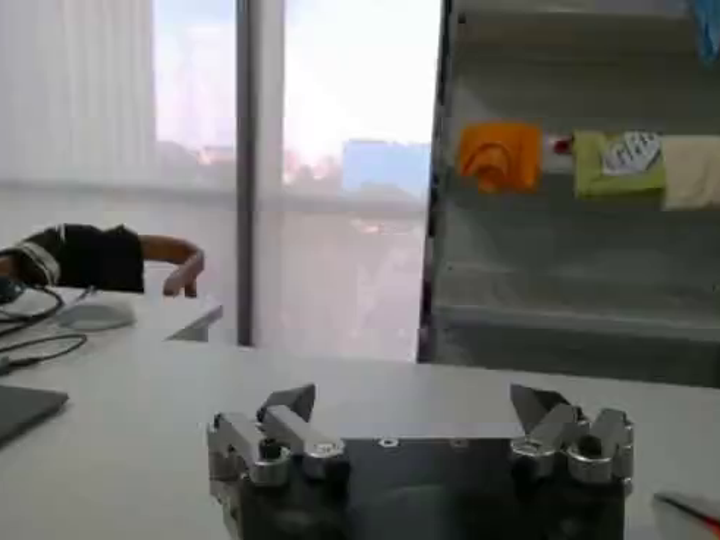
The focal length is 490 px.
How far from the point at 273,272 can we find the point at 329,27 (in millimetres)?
900

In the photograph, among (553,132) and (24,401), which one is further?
(553,132)

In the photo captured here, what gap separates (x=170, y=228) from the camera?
194.3 cm

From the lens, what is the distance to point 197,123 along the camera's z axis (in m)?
1.858

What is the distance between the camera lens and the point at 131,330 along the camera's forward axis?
2.330 feet

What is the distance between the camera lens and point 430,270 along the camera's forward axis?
104.1 centimetres

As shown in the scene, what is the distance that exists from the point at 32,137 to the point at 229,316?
41.52 inches

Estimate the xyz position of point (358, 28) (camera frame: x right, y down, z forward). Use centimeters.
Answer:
(-0.3, -83.1, 167.5)

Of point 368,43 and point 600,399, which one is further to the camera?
point 368,43

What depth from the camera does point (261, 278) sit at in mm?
1891

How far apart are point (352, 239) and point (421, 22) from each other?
0.780 metres

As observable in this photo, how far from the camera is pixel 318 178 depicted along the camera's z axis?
1.785 metres

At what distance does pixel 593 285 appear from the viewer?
1393 millimetres

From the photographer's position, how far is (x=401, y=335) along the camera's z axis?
5.945ft

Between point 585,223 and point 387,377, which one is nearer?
point 387,377

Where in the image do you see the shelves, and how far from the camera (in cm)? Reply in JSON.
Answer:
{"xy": [590, 305], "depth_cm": 119.1}

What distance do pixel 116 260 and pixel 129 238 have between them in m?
0.089

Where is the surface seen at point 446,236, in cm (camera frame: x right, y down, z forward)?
(27.3, -10.2, 150.6)
